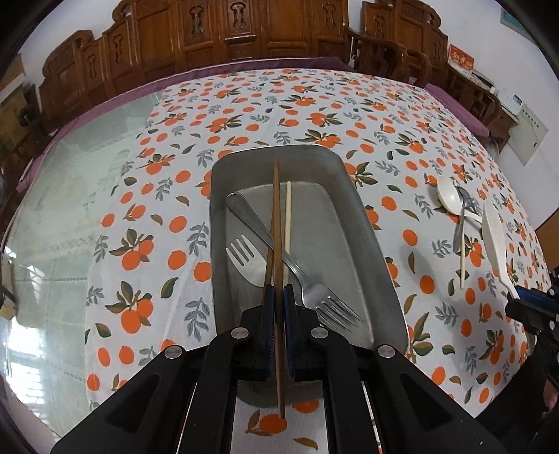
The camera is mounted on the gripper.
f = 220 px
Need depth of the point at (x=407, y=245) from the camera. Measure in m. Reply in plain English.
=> The z-distance from the camera to the point at (x=407, y=245) is 0.207 meters.
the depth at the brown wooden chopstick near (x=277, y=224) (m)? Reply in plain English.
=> Along the camera's viewing axis, the brown wooden chopstick near (x=277, y=224) is 0.160 meters out.
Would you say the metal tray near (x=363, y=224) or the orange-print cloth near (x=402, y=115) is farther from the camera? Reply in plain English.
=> Of the metal tray near (x=363, y=224) and the orange-print cloth near (x=402, y=115), the camera is farther from the orange-print cloth.
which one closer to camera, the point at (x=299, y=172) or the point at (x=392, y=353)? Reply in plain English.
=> Of the point at (x=299, y=172) and the point at (x=392, y=353), the one in front from the camera's view is the point at (x=392, y=353).
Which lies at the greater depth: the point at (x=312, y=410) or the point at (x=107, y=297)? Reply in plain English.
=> In terms of distance to the camera, between the point at (x=312, y=410) and the point at (x=107, y=297) the larger belongs to the point at (x=107, y=297).
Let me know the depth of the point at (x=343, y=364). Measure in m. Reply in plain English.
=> The estimated depth of the point at (x=343, y=364) from the camera is 0.061 meters.
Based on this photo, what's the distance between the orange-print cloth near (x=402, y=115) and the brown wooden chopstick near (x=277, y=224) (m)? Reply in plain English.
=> The actual distance between the orange-print cloth near (x=402, y=115) and the brown wooden chopstick near (x=277, y=224) is close to 0.420 meters.
